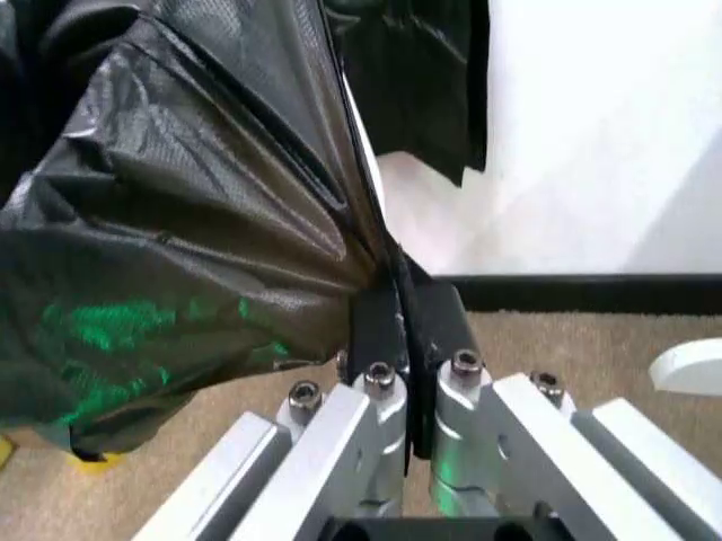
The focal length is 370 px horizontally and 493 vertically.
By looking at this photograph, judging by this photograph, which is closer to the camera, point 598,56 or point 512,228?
point 598,56

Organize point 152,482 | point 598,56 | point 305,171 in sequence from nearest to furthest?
point 305,171
point 598,56
point 152,482

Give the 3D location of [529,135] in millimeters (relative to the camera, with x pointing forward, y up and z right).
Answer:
(442, 127, 214)

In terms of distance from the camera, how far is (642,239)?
0.474 m

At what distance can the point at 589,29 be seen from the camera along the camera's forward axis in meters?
0.380

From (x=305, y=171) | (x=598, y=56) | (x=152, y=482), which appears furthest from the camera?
(x=152, y=482)

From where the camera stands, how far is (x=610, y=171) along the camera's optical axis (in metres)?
0.443

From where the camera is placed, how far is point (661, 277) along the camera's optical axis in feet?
1.615

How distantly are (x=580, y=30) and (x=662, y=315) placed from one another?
333 millimetres

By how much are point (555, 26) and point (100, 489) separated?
27.81 inches

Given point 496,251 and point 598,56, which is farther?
point 496,251

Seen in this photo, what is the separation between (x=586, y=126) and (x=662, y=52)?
0.083 meters

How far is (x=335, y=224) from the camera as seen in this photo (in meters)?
0.131

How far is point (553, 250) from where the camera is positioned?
508mm

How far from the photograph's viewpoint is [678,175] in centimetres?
42.9

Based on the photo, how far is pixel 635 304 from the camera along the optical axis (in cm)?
51.3

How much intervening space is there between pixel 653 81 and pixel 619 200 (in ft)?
0.360

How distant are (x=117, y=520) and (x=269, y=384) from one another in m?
0.223

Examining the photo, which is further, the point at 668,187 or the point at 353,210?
the point at 668,187

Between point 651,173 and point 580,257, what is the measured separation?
0.367 feet

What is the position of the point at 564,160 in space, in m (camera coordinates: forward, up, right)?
(0.448, 0.106, 0.261)

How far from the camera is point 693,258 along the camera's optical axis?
1.550 ft

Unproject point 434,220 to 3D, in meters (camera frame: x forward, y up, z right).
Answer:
(0.524, 0.058, 0.115)
